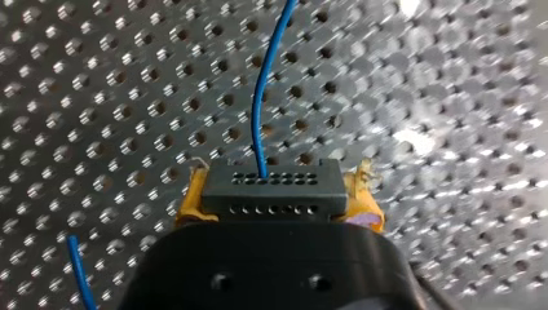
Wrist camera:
For this image, is pixel (136,78) less than 50 cm away from the camera?
A: Yes B: No
A: Yes
For this image, determine the depth of pixel (449,187).
A: 22.6 cm B: 15.2 cm
A: 22.6 cm
What's the camera's distance to pixel (74,282)?
A: 14.5 cm B: 23.7 cm
B: 23.7 cm
Need depth of pixel (378,75) from the camera.
A: 2.2 cm B: 10.1 cm C: 4.7 cm D: 21.8 cm
D: 21.8 cm
I want to know how far pixel (47,141) is from the camera.
A: 22.7 cm B: 47.2 cm
A: 22.7 cm
How far is pixel (136,78) to pixel (47,141)?
A: 11.9 cm B: 6.5 cm
B: 6.5 cm
Depth of pixel (149,20) from the viewer?
A: 21.8 cm B: 58.0 cm C: 13.3 cm D: 35.5 cm
A: 21.8 cm
